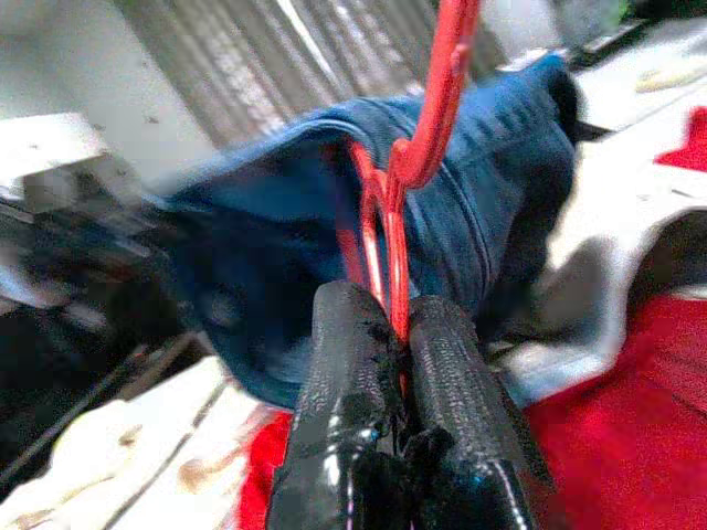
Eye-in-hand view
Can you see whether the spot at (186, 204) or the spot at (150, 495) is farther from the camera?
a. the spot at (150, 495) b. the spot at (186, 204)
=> a
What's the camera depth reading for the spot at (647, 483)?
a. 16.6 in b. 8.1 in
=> b
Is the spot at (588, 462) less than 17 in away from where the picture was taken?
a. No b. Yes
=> b
